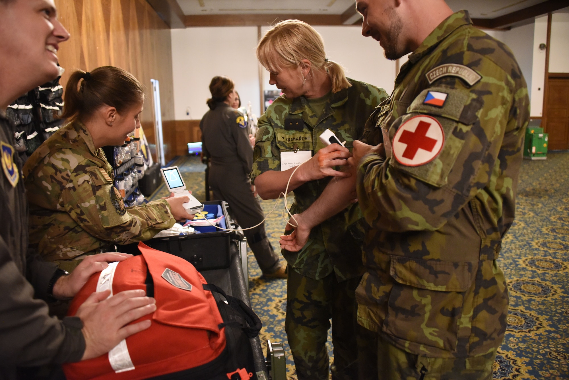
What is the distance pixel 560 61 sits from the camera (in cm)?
1095

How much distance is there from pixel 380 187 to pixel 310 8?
1076 centimetres

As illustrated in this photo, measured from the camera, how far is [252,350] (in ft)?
3.81

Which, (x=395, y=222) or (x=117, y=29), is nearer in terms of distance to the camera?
(x=395, y=222)

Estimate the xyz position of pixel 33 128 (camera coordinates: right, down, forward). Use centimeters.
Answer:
(-124, -30, 197)

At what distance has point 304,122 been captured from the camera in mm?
1581

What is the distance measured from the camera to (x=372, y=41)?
11.7 meters

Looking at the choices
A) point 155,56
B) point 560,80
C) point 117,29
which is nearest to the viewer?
point 117,29

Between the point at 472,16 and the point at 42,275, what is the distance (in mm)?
13168

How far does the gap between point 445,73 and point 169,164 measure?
31.3ft

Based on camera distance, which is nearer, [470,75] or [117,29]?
[470,75]

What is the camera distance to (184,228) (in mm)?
1847

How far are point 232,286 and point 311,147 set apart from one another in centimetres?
68

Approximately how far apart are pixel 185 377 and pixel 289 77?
3.51 ft

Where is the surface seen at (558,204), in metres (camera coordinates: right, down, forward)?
(3.78, 0.20, 5.49)

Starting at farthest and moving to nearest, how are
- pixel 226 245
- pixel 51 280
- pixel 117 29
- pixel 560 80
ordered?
pixel 560 80 > pixel 117 29 > pixel 226 245 > pixel 51 280

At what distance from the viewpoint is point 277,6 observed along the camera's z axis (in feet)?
33.8

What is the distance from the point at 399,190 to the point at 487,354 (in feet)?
1.66

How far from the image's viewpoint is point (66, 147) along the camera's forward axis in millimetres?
1302

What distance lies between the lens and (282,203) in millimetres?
5691

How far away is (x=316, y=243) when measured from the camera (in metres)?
1.58

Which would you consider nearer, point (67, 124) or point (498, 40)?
point (498, 40)

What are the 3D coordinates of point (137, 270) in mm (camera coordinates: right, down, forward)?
(-378, 207, 1021)
